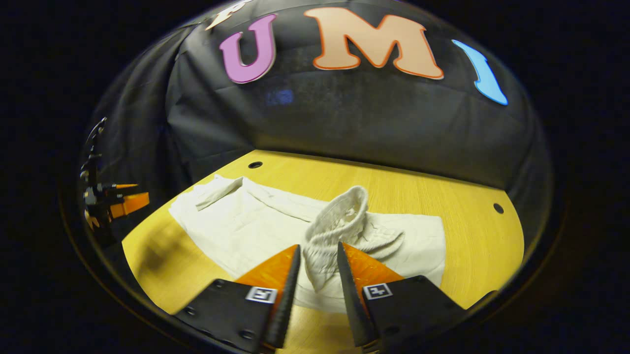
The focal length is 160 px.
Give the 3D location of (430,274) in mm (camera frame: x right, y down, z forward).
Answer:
(155, 143, 132)

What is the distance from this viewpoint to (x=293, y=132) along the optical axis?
51.2 cm

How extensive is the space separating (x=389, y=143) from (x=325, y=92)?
0.827 ft

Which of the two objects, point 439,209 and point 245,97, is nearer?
point 439,209

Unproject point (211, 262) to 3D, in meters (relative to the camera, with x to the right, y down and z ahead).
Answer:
(-0.195, 0.173, 0.209)

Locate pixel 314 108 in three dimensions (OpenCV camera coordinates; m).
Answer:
(-0.005, -0.247, 0.428)

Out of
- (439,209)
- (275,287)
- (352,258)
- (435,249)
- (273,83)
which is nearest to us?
(275,287)

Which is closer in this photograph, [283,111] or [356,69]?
[356,69]

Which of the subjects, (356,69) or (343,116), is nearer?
(356,69)

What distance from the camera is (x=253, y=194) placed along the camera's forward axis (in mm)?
372

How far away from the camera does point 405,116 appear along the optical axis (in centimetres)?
34.4

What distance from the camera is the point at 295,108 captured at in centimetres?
44.6

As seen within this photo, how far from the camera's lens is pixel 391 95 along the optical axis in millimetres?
324

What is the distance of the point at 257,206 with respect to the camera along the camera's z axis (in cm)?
34.1

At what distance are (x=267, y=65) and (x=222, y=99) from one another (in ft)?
0.85

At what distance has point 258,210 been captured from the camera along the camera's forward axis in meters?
0.33

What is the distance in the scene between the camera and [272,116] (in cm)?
49.1

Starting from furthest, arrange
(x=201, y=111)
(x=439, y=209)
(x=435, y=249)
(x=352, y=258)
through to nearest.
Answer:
(x=201, y=111) > (x=439, y=209) > (x=435, y=249) > (x=352, y=258)

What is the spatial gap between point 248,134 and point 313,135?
0.28m

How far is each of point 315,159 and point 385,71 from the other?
41.3 centimetres

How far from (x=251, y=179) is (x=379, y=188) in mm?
385

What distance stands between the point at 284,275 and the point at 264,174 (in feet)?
1.47

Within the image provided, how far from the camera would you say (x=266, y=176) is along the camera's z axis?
1.592 feet
